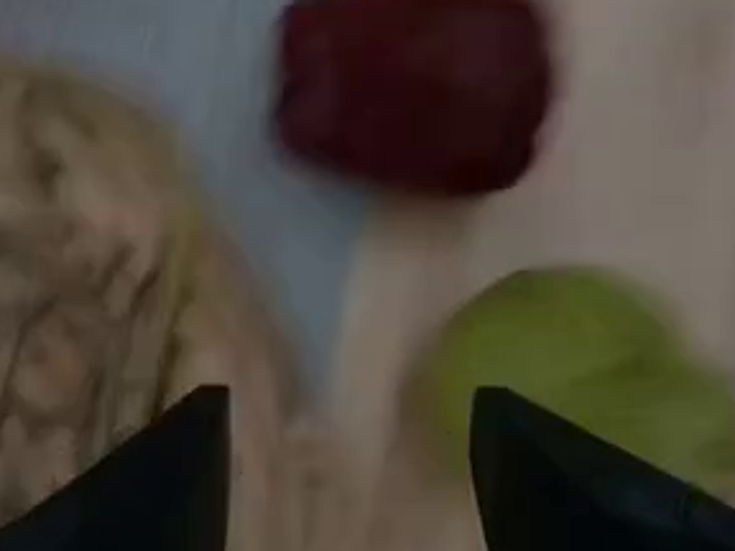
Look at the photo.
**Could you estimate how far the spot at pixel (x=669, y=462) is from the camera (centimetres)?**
18.6 cm

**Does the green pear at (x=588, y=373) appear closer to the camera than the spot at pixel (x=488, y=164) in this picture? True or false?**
True

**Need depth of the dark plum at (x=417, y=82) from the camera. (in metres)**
0.228 m

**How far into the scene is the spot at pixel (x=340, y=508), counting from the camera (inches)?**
10.2 in

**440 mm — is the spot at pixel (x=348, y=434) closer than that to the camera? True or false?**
True

